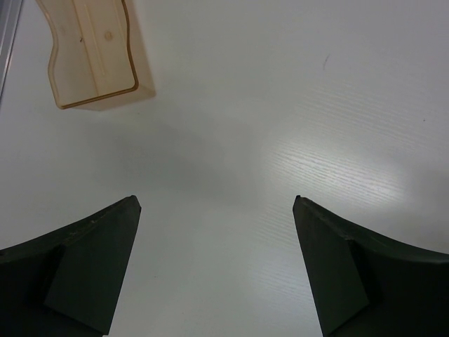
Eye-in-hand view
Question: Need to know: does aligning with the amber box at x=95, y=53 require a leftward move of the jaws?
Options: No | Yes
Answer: Yes

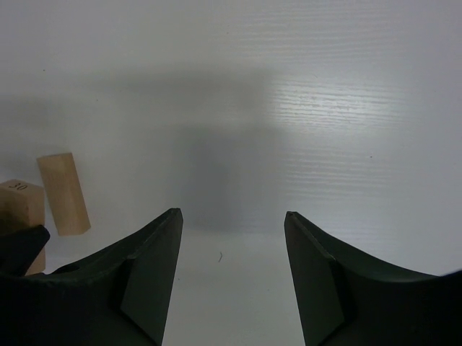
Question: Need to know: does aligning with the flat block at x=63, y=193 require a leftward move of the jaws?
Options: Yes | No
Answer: Yes

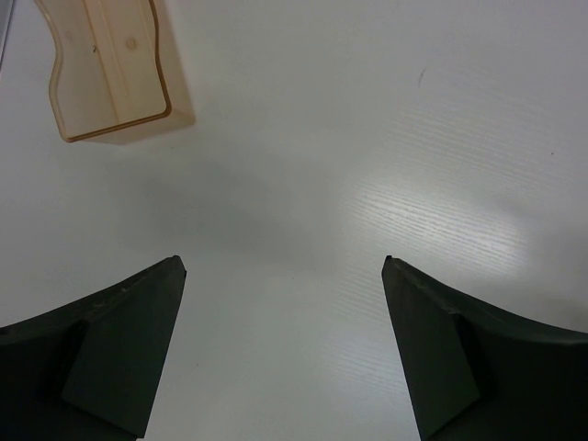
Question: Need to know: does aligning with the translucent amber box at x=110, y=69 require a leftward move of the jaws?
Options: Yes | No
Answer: Yes

